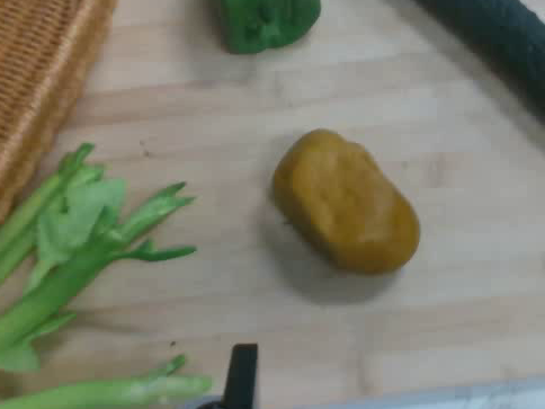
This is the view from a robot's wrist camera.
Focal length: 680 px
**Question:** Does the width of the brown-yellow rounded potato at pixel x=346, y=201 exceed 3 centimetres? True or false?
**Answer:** True

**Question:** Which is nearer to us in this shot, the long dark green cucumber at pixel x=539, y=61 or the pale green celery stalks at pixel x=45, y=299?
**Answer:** In this photo, of the long dark green cucumber at pixel x=539, y=61 and the pale green celery stalks at pixel x=45, y=299, the one closer to the camera is the pale green celery stalks.

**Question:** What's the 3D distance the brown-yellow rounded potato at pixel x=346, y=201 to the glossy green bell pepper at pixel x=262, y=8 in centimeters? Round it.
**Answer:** Going straight from the brown-yellow rounded potato at pixel x=346, y=201 to the glossy green bell pepper at pixel x=262, y=8 covers 13 centimetres.

